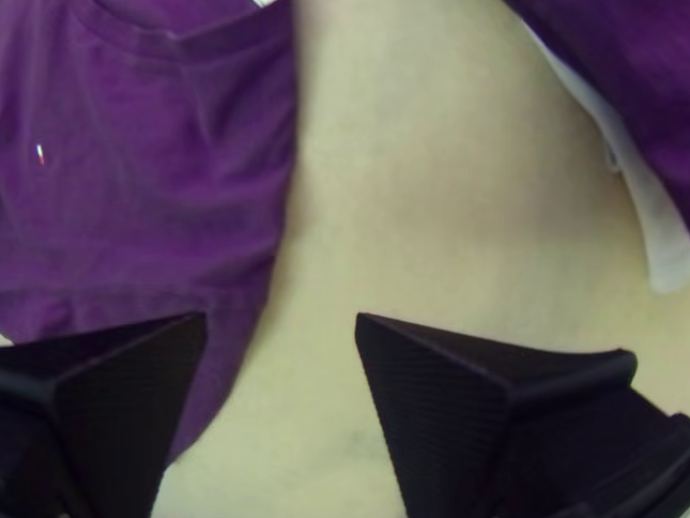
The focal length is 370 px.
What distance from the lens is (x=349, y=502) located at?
0.225 m

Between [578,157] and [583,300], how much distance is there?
70 mm

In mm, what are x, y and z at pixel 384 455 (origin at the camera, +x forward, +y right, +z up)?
(203, 28, -120)

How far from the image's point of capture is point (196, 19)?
0.127m

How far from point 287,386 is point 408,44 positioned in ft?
0.581

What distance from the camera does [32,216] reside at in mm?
175

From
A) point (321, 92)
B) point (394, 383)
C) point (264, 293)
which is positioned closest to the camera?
point (394, 383)

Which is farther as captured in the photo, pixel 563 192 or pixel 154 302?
pixel 154 302

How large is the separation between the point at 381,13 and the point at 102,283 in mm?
206

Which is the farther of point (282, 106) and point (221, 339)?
point (221, 339)

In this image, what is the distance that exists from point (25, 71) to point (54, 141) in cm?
5.9

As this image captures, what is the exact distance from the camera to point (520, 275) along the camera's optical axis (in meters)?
0.157

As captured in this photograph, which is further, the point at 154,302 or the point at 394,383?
the point at 154,302

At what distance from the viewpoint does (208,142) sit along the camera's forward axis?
5.80 inches

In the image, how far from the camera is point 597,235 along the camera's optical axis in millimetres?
146

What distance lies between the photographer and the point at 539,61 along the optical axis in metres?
0.124

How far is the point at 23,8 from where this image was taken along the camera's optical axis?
0.125 m

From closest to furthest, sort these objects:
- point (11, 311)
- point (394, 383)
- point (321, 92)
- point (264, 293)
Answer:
point (394, 383) < point (321, 92) < point (264, 293) < point (11, 311)

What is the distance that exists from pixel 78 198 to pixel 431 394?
7.99 inches

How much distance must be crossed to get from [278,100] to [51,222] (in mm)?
165

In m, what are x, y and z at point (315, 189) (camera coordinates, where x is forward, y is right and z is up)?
(0.154, -0.012, 0.029)

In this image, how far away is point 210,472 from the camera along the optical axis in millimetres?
233

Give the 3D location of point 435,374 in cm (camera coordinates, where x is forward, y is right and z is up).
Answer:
(6.7, 1.8, -2.2)
